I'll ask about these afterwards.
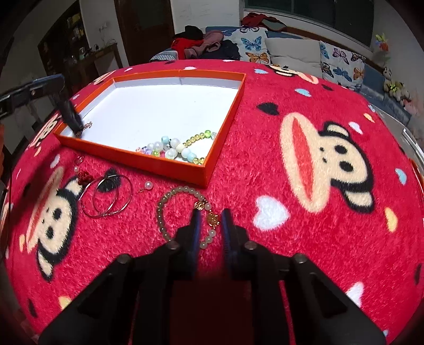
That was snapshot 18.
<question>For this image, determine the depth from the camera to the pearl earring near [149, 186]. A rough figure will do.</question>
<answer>14 centimetres.</answer>
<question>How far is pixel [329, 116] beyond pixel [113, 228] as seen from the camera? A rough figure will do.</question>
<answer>8 centimetres.</answer>
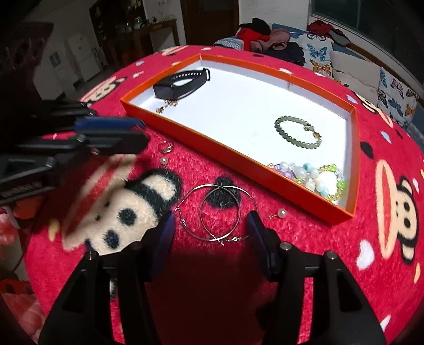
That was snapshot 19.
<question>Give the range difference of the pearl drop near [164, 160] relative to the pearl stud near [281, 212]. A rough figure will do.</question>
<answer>4 centimetres.</answer>
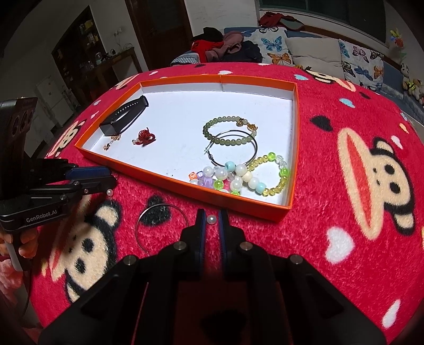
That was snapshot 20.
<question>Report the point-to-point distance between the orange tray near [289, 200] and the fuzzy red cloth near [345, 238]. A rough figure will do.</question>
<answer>7 centimetres.</answer>
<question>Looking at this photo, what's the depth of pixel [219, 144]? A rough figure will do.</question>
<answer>17 centimetres.</answer>
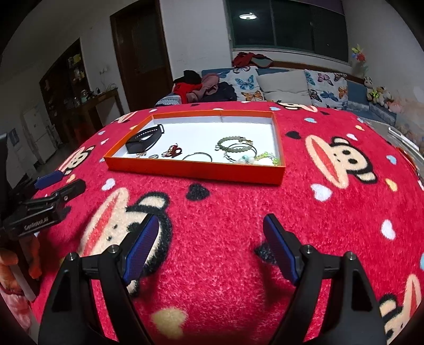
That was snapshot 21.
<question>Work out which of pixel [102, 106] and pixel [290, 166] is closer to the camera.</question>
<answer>Pixel [290, 166].</answer>
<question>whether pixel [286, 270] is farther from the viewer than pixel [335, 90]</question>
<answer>No.</answer>
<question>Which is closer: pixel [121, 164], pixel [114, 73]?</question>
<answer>Pixel [121, 164].</answer>
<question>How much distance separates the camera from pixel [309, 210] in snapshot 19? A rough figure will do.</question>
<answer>12 centimetres.</answer>
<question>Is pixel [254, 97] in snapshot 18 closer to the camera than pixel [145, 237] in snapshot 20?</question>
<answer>No.</answer>
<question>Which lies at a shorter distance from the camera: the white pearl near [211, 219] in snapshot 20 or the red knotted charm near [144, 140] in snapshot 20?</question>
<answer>The white pearl.</answer>
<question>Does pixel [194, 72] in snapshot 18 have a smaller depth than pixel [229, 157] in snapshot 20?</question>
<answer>No.</answer>
